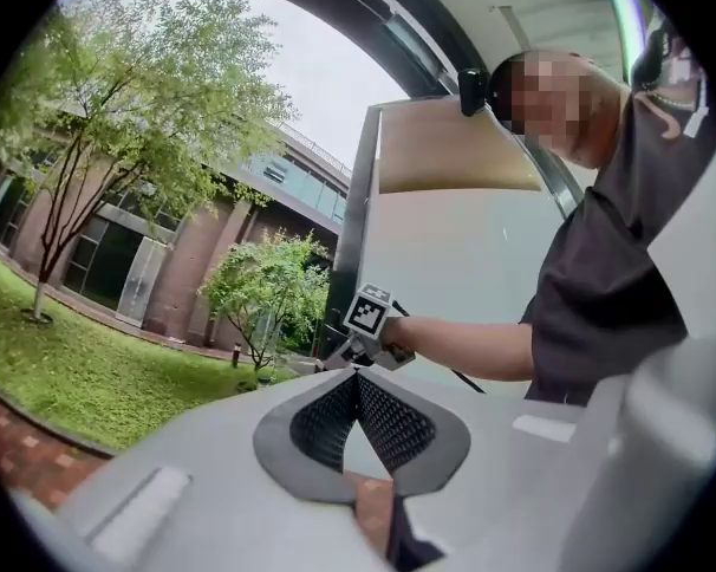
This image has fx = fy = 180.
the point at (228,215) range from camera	5.35 m.
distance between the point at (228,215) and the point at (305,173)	4.19 m.
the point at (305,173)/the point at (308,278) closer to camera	The point at (308,278).
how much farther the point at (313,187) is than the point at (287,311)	4.85 m.
